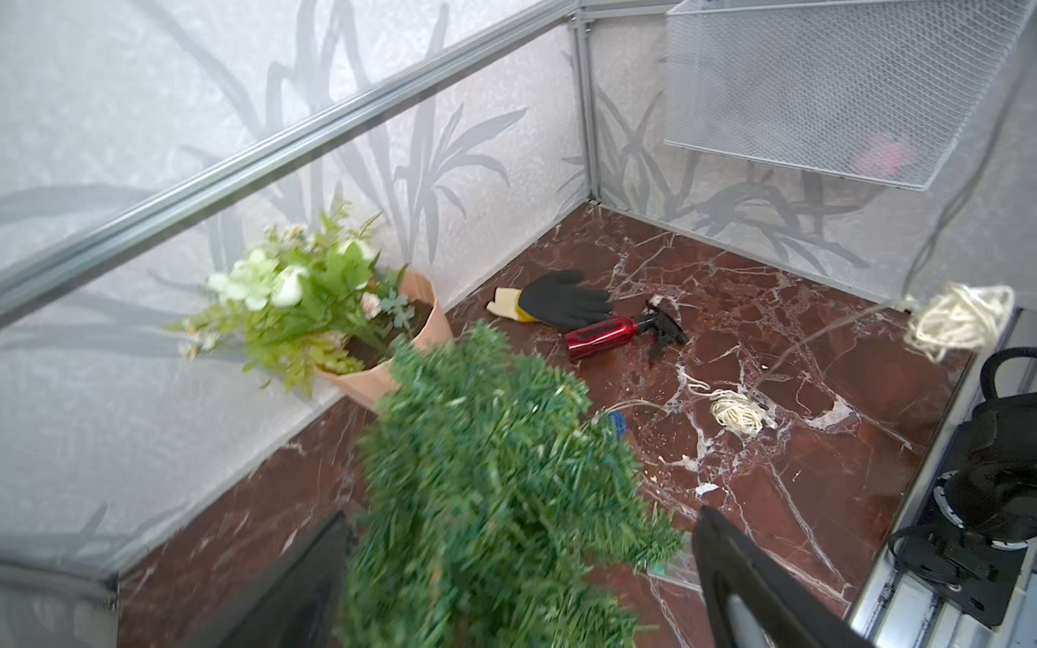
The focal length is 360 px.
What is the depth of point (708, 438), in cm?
49.5
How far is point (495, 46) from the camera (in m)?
0.631
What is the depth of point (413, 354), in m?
0.226
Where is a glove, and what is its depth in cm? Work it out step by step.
Pixel: (552, 302)
Edge pixels: (501, 316), (603, 290)
Apparent size = √((603 − 501)² + (316 − 290)²) = 105 px
Actual size ≈ 20.3 cm
Distance from the camera = focal length × actual size ÷ apparent size = 360 × 20.3 ÷ 105 = 69.6 cm
